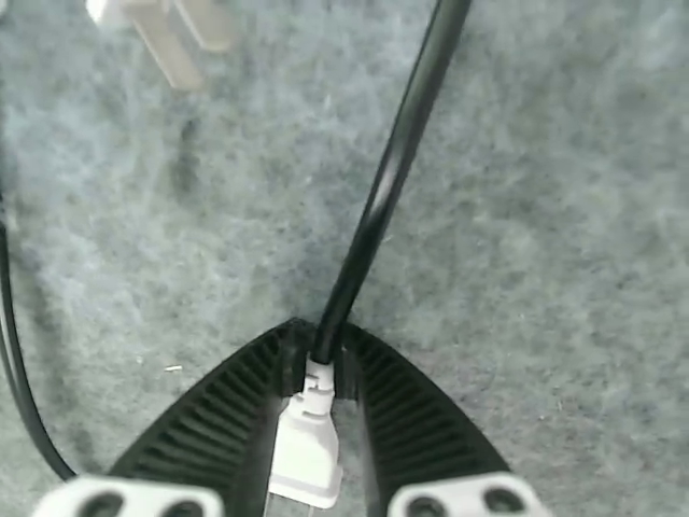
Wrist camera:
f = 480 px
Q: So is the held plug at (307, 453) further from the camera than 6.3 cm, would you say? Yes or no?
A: yes
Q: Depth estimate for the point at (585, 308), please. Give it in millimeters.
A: about 115 mm
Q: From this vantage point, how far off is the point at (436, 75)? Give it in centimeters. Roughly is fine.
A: about 9 cm
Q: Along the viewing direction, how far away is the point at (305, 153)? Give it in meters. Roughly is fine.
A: about 0.10 m
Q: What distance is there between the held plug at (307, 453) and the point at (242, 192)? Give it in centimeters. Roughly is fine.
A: about 7 cm
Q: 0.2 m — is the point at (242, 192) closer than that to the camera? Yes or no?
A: yes
